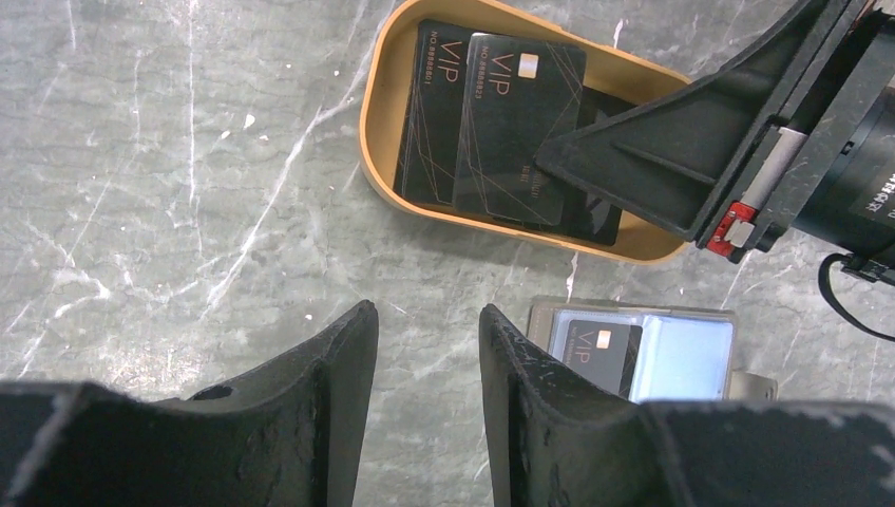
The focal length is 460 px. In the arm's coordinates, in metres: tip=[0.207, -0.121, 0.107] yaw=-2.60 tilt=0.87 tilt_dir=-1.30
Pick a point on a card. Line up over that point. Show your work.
Card: pixel (527, 73)
Where the gripper would land: (377, 276)
Error right in the image ≈ 0.067 m
Error up in the image ≈ 0.103 m
Image right, in the arm's axes = (cos(yaw), sin(yaw)) = (cos(-2.60), sin(-2.60)) = (-0.857, -0.516)
Image up, in the arm's axes = (-sin(yaw), cos(yaw)) = (0.516, -0.857)
Move = error right * image right + error up * image up = 0.067 * (-0.857, -0.516) + 0.103 * (0.516, -0.857) = (-0.004, -0.123) m
Target = tip + move = (0.207, -0.121) + (-0.004, -0.123) = (0.203, -0.244) m
Distance to move = sqrt((-0.004)^2 + (-0.123)^2) = 0.123 m
Already lined up (within 0.02 m)? 0.123 >= 0.02, so no
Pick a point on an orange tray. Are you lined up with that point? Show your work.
Orange tray: pixel (629, 78)
Where the gripper would land: (377, 276)
Error right in the image ≈ 0.128 m
Error up in the image ≈ 0.108 m
Image right, in the arm's axes = (cos(yaw), sin(yaw)) = (cos(-2.60), sin(-2.60)) = (-0.857, -0.516)
Image up, in the arm's axes = (-sin(yaw), cos(yaw)) = (0.516, -0.857)
Move = error right * image right + error up * image up = 0.128 * (-0.857, -0.516) + 0.108 * (0.516, -0.857) = (-0.054, -0.159) m
Target = tip + move = (0.207, -0.121) + (-0.054, -0.159) = (0.153, -0.280) m
Distance to move = sqrt((-0.054)^2 + (-0.159)^2) = 0.168 m
Lined up (within 0.02 m)? 0.168 >= 0.02, so no
